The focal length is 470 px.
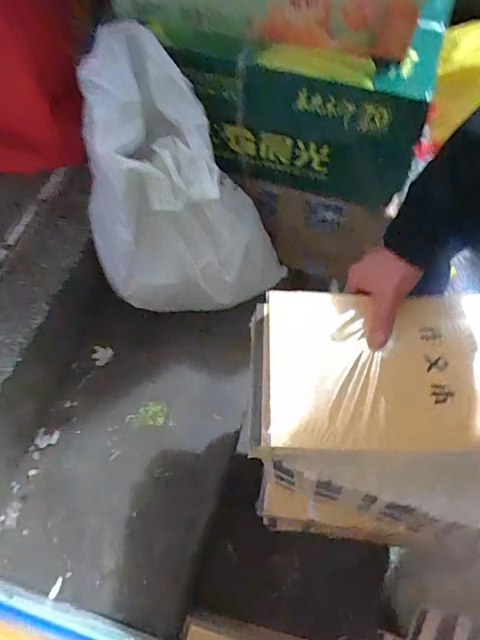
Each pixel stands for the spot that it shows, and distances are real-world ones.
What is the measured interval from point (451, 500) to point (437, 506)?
16 millimetres

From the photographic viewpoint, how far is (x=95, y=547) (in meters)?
0.687

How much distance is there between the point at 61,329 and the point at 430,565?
2.667 ft

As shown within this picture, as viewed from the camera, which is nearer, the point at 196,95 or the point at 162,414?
the point at 196,95

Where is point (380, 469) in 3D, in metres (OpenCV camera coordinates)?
(0.153, 0.163, 0.509)

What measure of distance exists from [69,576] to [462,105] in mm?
1235

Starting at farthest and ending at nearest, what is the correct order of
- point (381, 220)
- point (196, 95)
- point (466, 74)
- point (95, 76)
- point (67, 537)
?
point (466, 74) > point (381, 220) > point (67, 537) > point (196, 95) > point (95, 76)

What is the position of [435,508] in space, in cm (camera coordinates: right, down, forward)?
(20.8, 20.1, 49.9)

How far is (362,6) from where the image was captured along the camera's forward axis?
541mm

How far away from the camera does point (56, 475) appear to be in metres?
0.724

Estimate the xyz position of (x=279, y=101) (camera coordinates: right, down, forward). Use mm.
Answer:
(49, -272, 583)

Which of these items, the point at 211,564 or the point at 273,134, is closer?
the point at 273,134

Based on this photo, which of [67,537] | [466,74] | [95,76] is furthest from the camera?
[466,74]

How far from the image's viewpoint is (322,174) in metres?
0.698

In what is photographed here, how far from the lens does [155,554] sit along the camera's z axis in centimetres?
68.8

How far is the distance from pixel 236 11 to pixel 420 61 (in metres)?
0.264

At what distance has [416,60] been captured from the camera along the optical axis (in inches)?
22.40

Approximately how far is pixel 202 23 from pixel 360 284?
0.472m

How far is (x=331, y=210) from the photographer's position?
2.503 feet

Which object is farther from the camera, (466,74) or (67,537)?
(466,74)

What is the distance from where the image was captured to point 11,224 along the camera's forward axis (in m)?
0.739

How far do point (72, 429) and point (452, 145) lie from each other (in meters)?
0.663

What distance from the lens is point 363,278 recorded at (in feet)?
1.715
